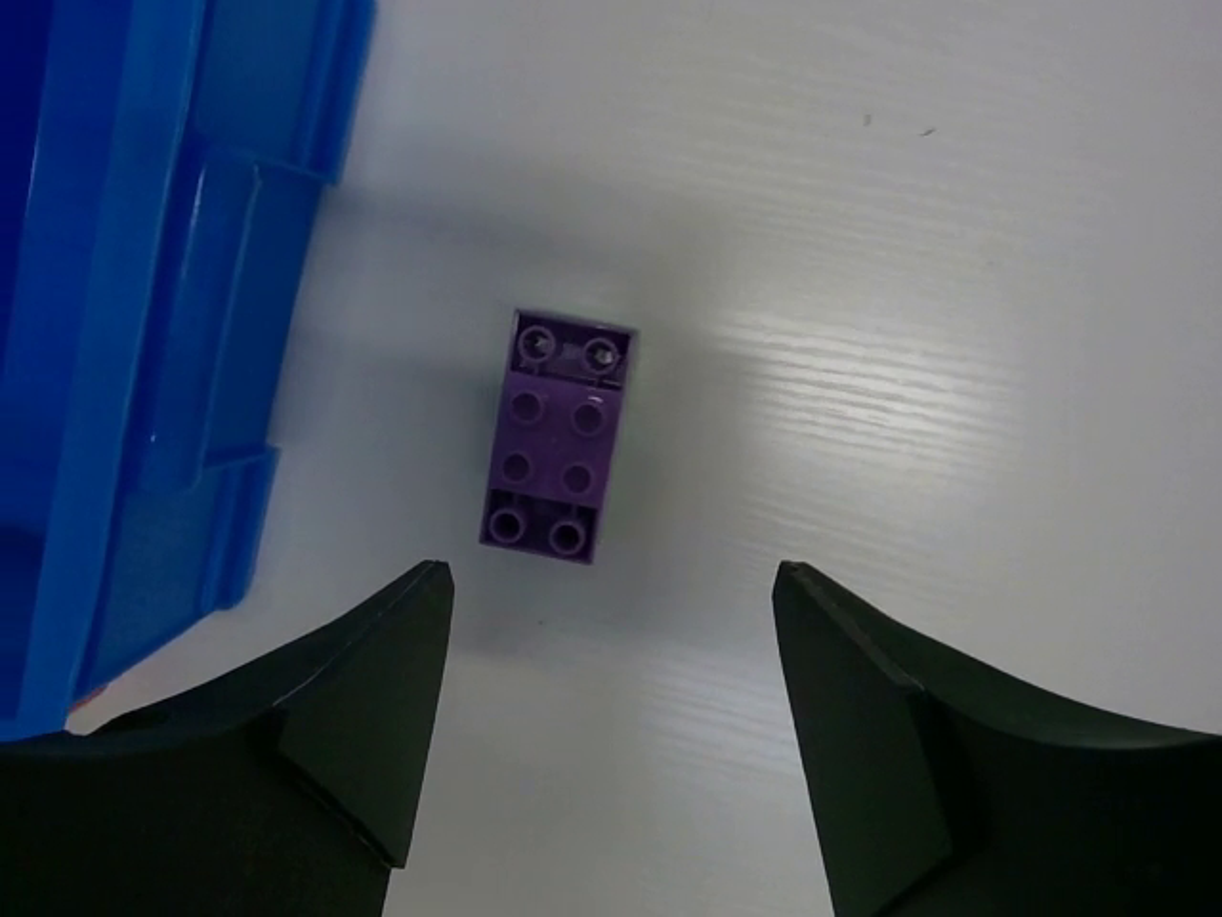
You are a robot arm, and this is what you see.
> The blue tray at (180, 128): which way does the purple lego at (566, 373) have to move to get there, right or left?
left
> In the image, is the blue tray at (180, 128) up or down from the purple lego at (566, 373)?
up
> What is the depth of the purple lego at (566, 373) relative to the blue tray at (180, 128), as seen from the camera: farther or closer?
farther
> So the gripper opens to 1.3 cm. Is the purple lego at (566, 373) too wide for it?
Yep
